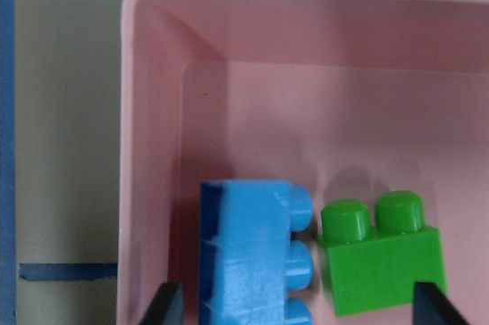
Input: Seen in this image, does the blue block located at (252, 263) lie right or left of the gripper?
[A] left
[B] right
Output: [A]
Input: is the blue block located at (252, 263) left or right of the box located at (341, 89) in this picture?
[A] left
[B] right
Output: [A]
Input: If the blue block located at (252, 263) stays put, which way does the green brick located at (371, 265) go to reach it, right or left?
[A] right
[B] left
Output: [B]
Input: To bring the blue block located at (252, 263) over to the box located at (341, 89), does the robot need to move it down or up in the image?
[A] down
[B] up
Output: [B]
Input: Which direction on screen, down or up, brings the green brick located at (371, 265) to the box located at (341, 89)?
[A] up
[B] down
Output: [A]
